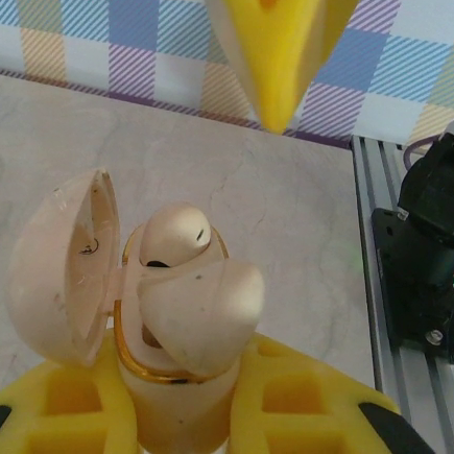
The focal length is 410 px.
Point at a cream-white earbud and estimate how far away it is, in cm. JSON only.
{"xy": [177, 232], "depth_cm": 7.5}
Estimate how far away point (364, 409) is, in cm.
6.2
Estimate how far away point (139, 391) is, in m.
0.067
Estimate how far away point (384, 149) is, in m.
0.657
